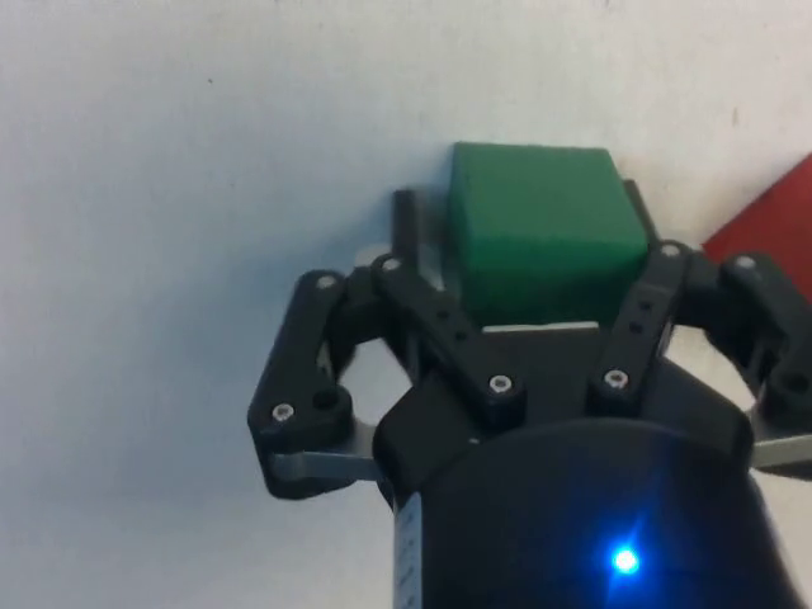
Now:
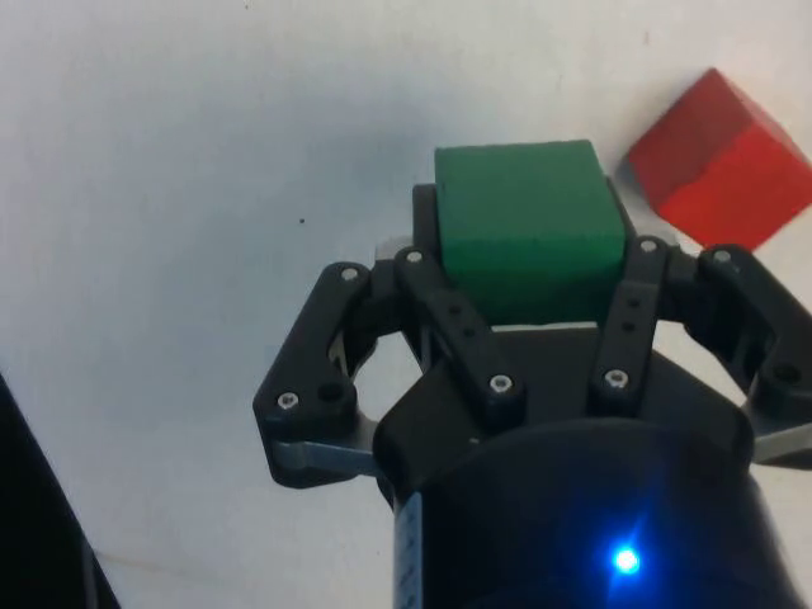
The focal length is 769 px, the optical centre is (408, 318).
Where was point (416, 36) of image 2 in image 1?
[439, 115]
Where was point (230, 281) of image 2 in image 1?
[197, 393]
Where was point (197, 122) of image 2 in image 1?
[152, 217]
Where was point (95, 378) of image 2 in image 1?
[34, 498]
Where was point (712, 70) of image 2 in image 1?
[808, 156]
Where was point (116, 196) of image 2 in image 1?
[49, 302]
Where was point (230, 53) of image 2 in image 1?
[194, 136]
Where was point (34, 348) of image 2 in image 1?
out of view
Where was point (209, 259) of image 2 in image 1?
[171, 370]
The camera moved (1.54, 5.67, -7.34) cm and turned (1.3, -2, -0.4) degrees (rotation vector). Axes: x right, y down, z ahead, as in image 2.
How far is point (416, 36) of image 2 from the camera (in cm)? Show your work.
In image 1: (439, 115)
Lens distortion: small
Corrected for the turn = (439, 115) rotated by (-1.3, 2, 0.4) degrees = (467, 133)
Parallax in y = 133 − 36 = 97 px
Pixels from centre = 133 − 318 = -185 px
Depth = (focal length × move down − pixels from centre × move ahead) ÷ parallax = (769 × 5.67 − (-185) × (-7.34)) ÷ 97 = (4360.23 − 1357.9) ÷ 97 = 3002.33 ÷ 97 = 31.0 cm
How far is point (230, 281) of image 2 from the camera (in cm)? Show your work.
In image 1: (197, 393)
Lens distortion: small
Corrected for the turn = (197, 393) rotated by (-1.3, 2, 0.4) degrees = (225, 409)
Parallax in y = 409 − 281 = 128 px
Pixels from centre = 409 − 318 = 91 px
Depth = (focal length × move down − pixels from centre × move ahead) ÷ parallax = (769 × 5.67 − 91 × (-7.34)) ÷ 128 = (4360.23 − (-667.94)) ÷ 128 = 5028.17 ÷ 128 = 39.3 cm
